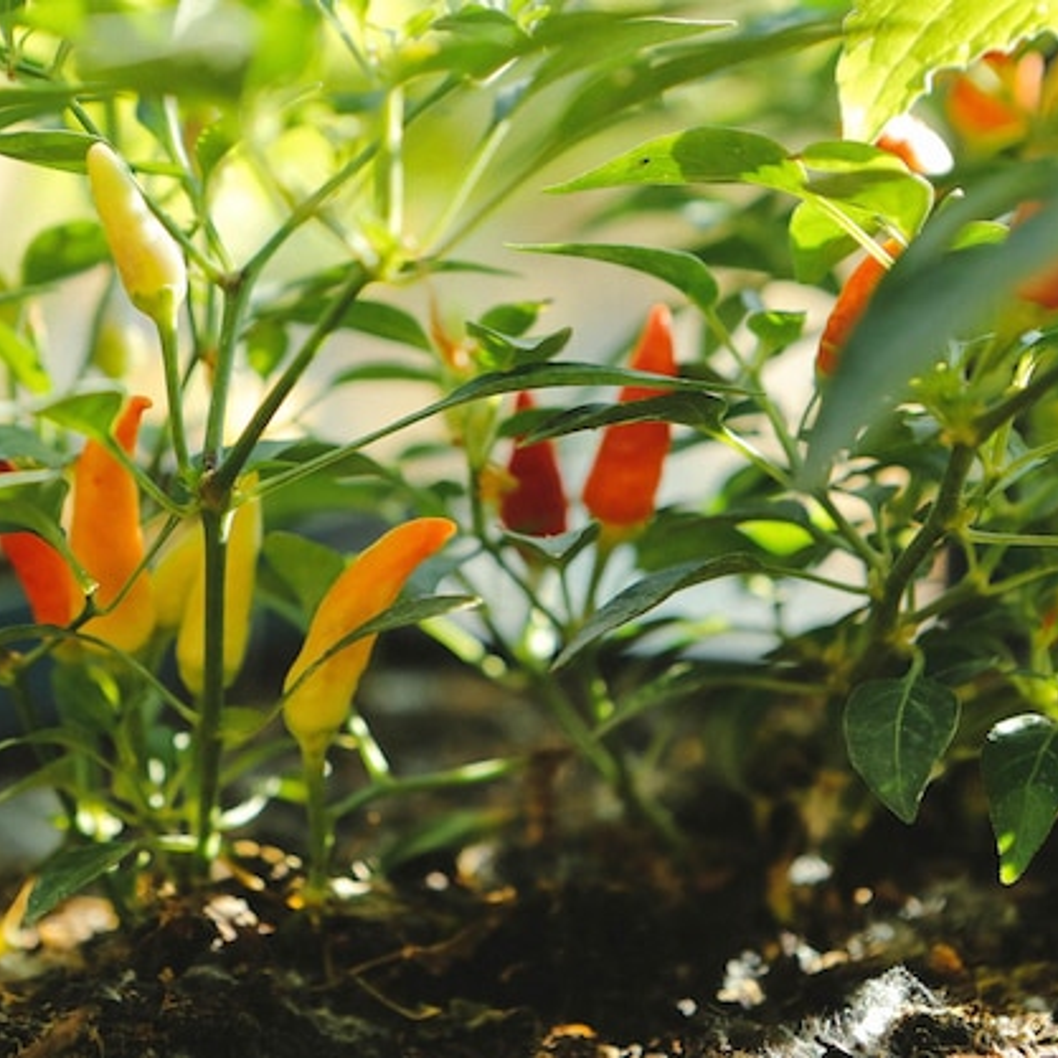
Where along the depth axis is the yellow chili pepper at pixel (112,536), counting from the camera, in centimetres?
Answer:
41.4 cm or so.
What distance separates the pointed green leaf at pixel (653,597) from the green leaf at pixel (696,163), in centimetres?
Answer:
About 7.0 cm, straight-line.
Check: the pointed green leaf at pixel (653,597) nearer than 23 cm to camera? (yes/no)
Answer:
No.
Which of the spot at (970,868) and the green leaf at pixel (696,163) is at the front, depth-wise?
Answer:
Should be the green leaf at pixel (696,163).
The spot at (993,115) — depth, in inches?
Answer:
Close to 19.3 in.
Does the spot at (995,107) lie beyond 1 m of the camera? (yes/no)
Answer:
No.
